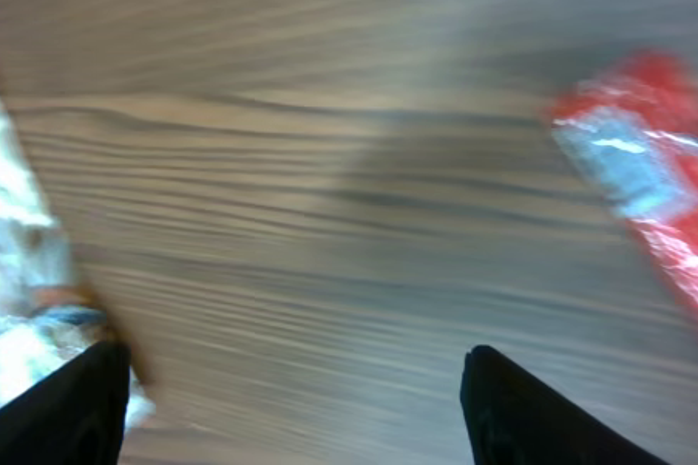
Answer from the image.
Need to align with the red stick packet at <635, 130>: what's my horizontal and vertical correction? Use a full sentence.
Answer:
To line the gripper up with the red stick packet at <635, 130>, it should move 0.099 m to the right and 0.024 m up.
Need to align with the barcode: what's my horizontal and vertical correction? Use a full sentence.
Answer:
To line the gripper up with the barcode, it should move 0.092 m to the right and 0.020 m up.
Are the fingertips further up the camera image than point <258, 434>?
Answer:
Yes.
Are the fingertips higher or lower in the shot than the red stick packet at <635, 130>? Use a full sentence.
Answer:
The fingertips are lower in the shot.
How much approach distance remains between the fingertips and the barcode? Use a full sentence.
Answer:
Only counting the approach direction, the barcode is forward of the fingertip plane by 0.072 m.
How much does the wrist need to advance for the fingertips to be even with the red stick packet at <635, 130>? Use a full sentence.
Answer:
Looking down the gripper's axis, the fingertips are behind the red stick packet at <635, 130> by 0.070 m.
